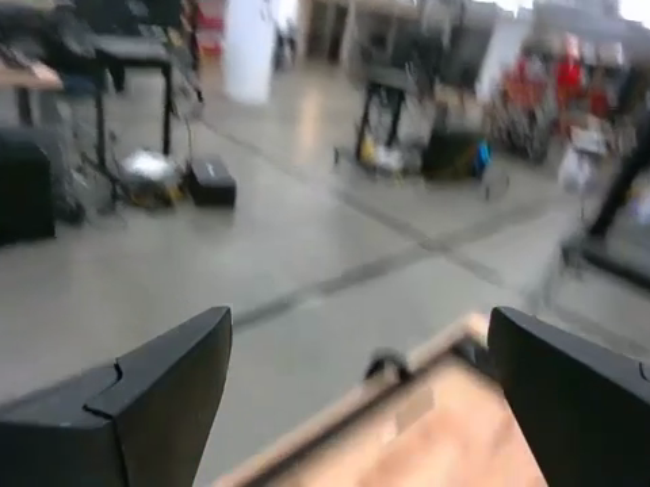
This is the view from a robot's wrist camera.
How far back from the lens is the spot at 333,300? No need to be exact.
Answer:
about 2.5 m
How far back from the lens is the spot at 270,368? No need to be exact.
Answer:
about 1.9 m
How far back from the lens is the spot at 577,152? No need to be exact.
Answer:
about 5.4 m
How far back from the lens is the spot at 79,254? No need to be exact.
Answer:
about 2.4 m
